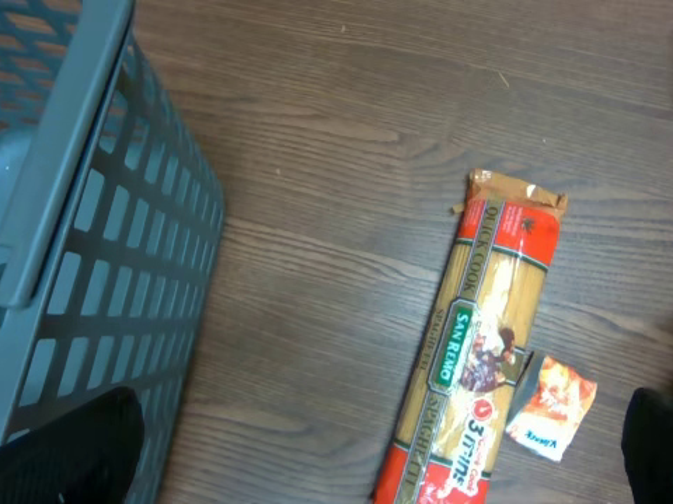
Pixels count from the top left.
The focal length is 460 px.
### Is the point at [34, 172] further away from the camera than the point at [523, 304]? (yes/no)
no

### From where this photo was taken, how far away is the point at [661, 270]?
It's roughly 396 millimetres from the lens.

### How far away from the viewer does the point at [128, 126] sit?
Estimated at 223 millimetres.

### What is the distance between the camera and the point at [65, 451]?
It's about 73 millimetres away.

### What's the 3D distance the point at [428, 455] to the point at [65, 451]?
roughly 332 millimetres

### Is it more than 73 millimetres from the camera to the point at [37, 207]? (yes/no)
yes

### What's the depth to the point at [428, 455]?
Roughly 356 millimetres from the viewpoint.

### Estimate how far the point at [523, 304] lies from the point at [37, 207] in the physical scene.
Around 340 millimetres, point to point.

